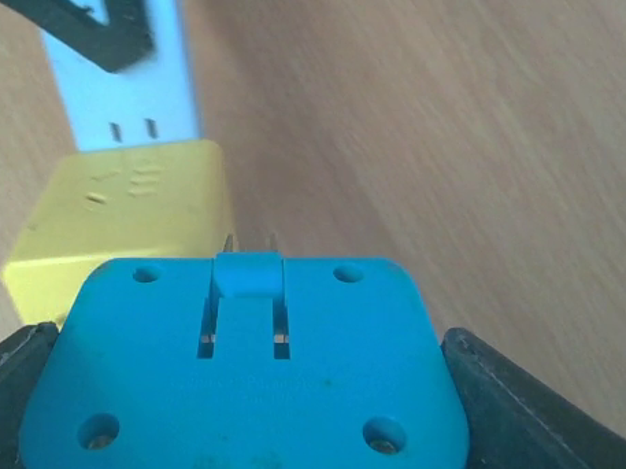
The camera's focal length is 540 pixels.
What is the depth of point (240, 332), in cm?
9.0
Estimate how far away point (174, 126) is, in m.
0.183
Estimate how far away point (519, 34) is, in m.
0.364
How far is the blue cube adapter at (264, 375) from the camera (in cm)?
8.3
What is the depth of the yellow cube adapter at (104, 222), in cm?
15.8
